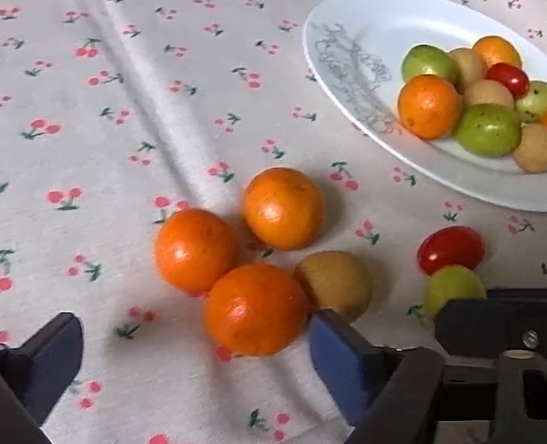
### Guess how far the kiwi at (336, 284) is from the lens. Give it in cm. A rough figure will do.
roughly 18cm

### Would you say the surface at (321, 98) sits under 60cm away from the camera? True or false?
true

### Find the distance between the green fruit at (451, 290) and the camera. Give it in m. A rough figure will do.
roughly 0.18m

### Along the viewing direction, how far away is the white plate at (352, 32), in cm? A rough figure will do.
roughly 31cm

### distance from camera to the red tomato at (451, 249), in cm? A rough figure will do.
roughly 21cm

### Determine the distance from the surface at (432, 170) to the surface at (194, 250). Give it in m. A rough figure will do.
roughly 0.12m

